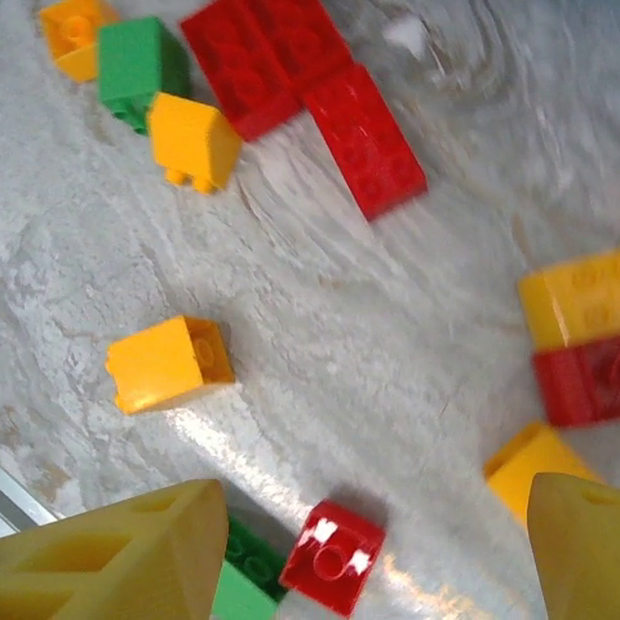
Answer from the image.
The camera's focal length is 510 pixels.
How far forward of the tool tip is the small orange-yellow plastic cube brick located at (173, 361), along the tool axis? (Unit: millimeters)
112 millimeters.
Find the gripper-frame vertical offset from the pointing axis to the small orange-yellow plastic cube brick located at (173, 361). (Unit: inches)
1.4 inches down.
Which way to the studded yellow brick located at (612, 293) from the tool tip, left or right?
Right.
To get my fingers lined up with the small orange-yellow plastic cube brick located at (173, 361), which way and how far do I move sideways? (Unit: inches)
3.3 inches to the left.
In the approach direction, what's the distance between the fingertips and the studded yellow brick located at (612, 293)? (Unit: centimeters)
11.2 centimeters.
